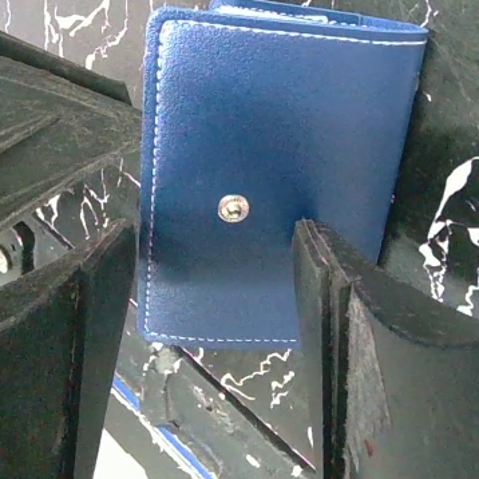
Quick question, how long is the card holder at (x=277, y=103)? No need to be exact. ~11 centimetres
the card holder at (x=277, y=103) how wide
No need to be exact. ~7 centimetres
